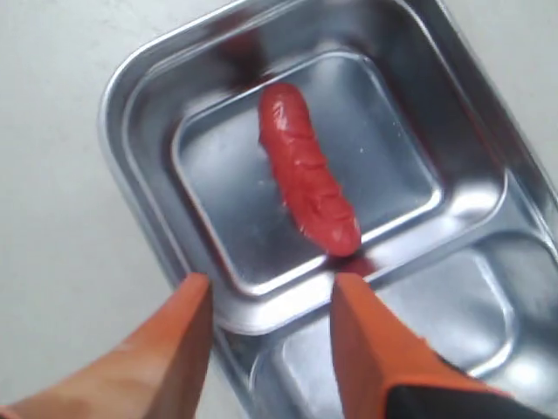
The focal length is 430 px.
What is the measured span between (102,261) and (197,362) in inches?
5.94

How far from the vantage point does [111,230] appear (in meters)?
0.232

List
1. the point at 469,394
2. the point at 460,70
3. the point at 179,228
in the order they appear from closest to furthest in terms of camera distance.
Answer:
the point at 469,394 → the point at 460,70 → the point at 179,228

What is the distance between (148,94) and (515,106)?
7.60 inches

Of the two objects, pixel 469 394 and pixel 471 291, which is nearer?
pixel 469 394

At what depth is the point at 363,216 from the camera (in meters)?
0.231

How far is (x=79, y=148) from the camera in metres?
0.234

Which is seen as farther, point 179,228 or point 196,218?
point 196,218

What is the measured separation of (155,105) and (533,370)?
8.98 inches

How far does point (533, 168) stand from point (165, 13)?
199mm

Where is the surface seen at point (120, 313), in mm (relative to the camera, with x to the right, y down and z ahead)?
(-84, 55, 231)

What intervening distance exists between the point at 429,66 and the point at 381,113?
0.141 feet

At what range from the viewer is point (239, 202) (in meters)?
0.232

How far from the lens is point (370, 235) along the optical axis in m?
0.229

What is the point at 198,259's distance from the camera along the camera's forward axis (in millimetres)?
204

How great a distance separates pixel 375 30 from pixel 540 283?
0.140 meters

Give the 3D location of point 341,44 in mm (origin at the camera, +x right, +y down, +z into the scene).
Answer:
(33, -88, 227)

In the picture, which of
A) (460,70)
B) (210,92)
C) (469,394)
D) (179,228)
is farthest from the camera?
(210,92)

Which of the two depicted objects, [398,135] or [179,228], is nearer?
[179,228]

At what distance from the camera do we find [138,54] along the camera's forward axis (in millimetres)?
170

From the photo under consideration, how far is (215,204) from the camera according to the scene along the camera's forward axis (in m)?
0.232

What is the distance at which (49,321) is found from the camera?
231mm

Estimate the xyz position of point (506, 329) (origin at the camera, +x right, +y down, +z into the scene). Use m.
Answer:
(0.119, 0.063, 0.231)
